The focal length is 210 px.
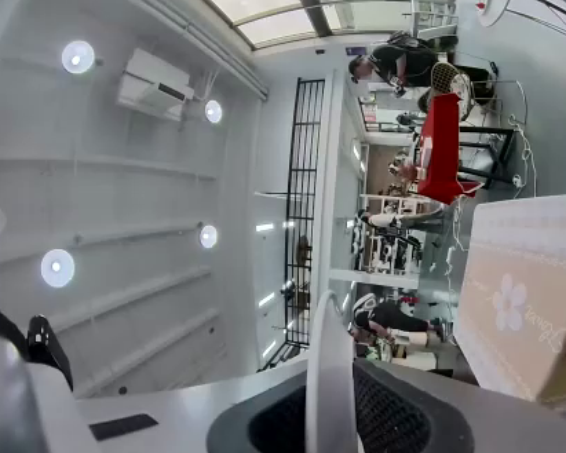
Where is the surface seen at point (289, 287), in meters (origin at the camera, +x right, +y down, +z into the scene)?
(0.170, 1.905, 6.495)

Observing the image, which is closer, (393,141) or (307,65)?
(307,65)

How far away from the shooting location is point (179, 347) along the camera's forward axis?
5.67 meters

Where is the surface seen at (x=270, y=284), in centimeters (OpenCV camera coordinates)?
(-55.7, 231.1, 839.4)

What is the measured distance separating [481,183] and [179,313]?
729.3 centimetres

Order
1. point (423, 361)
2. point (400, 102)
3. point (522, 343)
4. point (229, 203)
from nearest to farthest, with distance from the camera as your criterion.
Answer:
point (522, 343) → point (423, 361) → point (400, 102) → point (229, 203)

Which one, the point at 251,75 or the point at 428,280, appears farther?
the point at 251,75

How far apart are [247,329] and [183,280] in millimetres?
2850

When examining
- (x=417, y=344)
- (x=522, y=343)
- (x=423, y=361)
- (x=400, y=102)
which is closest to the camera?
(x=522, y=343)

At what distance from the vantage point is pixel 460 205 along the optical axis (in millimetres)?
2225

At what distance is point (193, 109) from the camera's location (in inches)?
216.17

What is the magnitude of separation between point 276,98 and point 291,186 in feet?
9.23

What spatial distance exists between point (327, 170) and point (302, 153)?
1.01 meters

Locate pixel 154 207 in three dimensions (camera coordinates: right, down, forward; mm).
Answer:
(-3214, -534, 5212)

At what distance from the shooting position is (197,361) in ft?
20.06

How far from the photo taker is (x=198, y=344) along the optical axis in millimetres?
6271

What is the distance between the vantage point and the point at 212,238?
5.28 metres

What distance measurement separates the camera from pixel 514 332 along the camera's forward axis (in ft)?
0.93

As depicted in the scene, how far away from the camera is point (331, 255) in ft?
17.96

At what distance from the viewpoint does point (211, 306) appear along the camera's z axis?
702.1cm

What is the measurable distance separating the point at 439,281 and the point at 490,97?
2.82m

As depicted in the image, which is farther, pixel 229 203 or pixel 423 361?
pixel 229 203

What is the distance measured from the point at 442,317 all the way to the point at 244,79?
696.1 cm
